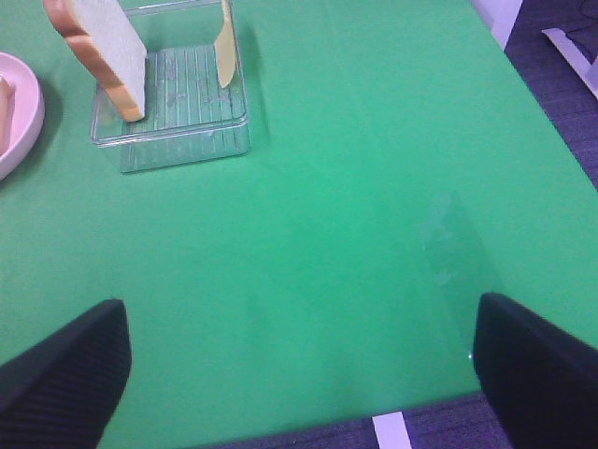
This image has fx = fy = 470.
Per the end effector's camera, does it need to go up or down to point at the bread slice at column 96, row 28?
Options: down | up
up

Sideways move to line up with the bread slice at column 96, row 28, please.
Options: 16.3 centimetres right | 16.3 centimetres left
16.3 centimetres left

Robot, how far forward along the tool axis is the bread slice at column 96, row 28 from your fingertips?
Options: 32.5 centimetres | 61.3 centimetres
32.5 centimetres

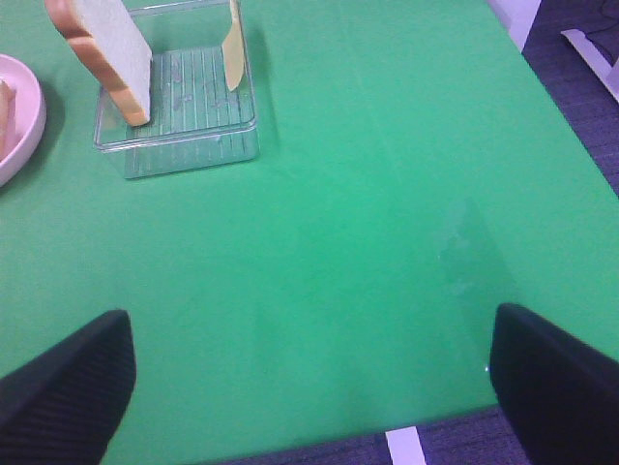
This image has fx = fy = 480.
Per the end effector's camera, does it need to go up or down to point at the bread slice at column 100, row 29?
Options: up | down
up

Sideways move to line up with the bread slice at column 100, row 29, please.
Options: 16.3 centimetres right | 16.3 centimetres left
16.3 centimetres left

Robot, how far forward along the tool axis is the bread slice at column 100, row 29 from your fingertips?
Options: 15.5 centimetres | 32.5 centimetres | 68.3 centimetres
32.5 centimetres

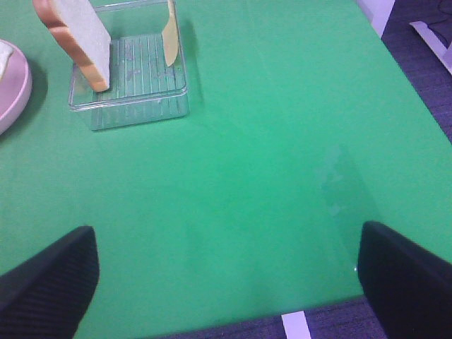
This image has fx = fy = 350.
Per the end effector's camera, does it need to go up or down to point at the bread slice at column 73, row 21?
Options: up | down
up

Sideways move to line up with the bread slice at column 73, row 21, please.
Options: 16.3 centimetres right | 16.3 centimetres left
16.3 centimetres left

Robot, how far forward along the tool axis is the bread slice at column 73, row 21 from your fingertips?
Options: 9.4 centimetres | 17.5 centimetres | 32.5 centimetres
32.5 centimetres

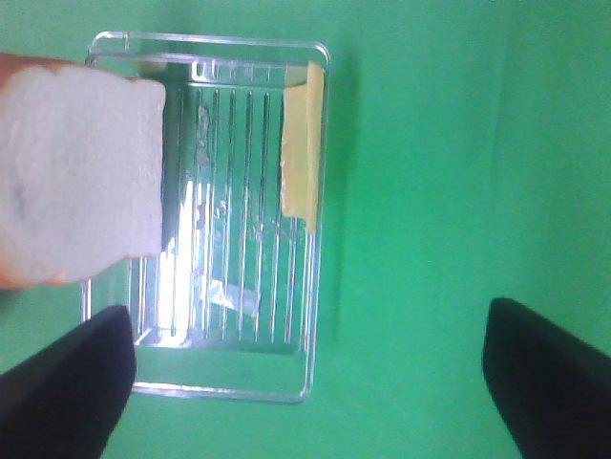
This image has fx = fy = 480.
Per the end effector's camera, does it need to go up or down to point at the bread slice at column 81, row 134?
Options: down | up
up

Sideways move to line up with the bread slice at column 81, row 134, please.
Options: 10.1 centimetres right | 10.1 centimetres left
10.1 centimetres left

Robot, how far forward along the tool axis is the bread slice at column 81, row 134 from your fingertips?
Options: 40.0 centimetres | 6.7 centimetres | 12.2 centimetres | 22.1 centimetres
12.2 centimetres

